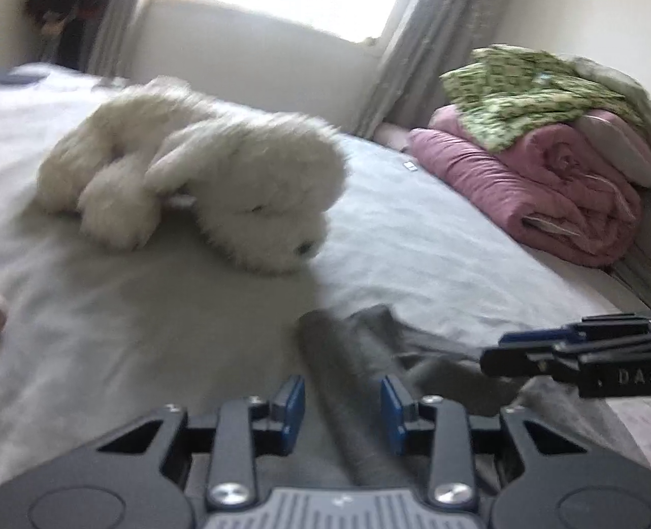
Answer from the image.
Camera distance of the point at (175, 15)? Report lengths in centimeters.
173.9cm.
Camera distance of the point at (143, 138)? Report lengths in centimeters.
29.0cm.
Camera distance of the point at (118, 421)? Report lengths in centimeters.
13.2cm.
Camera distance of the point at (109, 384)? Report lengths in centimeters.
14.6cm.
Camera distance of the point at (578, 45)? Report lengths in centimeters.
130.5cm.
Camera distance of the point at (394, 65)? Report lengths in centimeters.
194.1cm.
